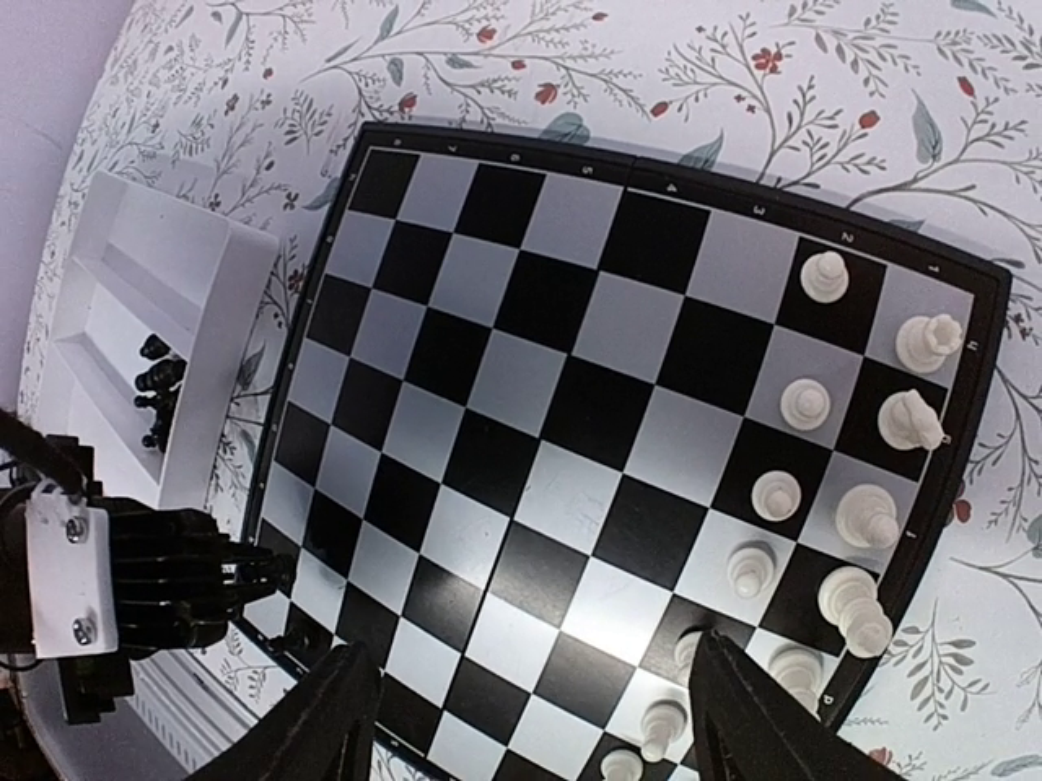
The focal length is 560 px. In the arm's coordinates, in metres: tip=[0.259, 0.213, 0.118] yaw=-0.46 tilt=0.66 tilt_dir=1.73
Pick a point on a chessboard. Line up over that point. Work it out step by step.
Chessboard: pixel (551, 340)
Where the gripper would land: (644, 561)
Error right in the image ≈ -0.031 m
Error up in the image ≈ 0.077 m
Image right, in the arm's axes = (cos(yaw), sin(yaw)) = (cos(-0.46), sin(-0.46)) = (0.896, -0.444)
Image up, in the arm's axes = (-sin(yaw), cos(yaw)) = (0.444, 0.896)
Move = error right × image right + error up × image up = -0.031 × (0.896, -0.444) + 0.077 × (0.444, 0.896) = (0.006, 0.083) m
Goal = tip + move = (0.259, 0.213) + (0.006, 0.083) = (0.265, 0.296) m
Distance to move = √(0.006² + 0.083²) = 0.083 m
Already lined up (within 0.02 m)? 0.083 ≥ 0.02, so no
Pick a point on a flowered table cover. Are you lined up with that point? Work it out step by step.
Flowered table cover: pixel (888, 109)
Where the gripper would land: (644, 561)
Error right in the image ≈ 0.106 m
Error up in the image ≈ 0.161 m
Image right, in the arm's axes = (cos(yaw), sin(yaw)) = (cos(-0.46), sin(-0.46)) = (0.896, -0.444)
Image up, in the arm's axes = (-sin(yaw), cos(yaw)) = (0.444, 0.896)
Move = error right × image right + error up × image up = 0.106 × (0.896, -0.444) + 0.161 × (0.444, 0.896) = (0.166, 0.097) m
Goal = tip + move = (0.259, 0.213) + (0.166, 0.097) = (0.425, 0.310) m
Distance to move = √(0.166² + 0.097²) = 0.192 m
Lined up (within 0.02 m)? 0.192 ≥ 0.02, so no
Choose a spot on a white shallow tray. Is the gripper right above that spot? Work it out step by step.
White shallow tray: pixel (165, 267)
Where the gripper would land: (644, 561)
Error right in the image ≈ -0.327 m
Error up in the image ≈ 0.165 m
Image right, in the arm's axes = (cos(yaw), sin(yaw)) = (cos(-0.46), sin(-0.46)) = (0.896, -0.444)
Image up, in the arm's axes = (-sin(yaw), cos(yaw)) = (0.444, 0.896)
Move = error right × image right + error up × image up = -0.327 × (0.896, -0.444) + 0.165 × (0.444, 0.896) = (-0.220, 0.293) m
Goal = tip + move = (0.259, 0.213) + (-0.220, 0.293) = (0.039, 0.506) m
Distance to move = √((-0.220)² + 0.293²) = 0.366 m
Lined up (within 0.02 m)? 0.366 ≥ 0.02, so no
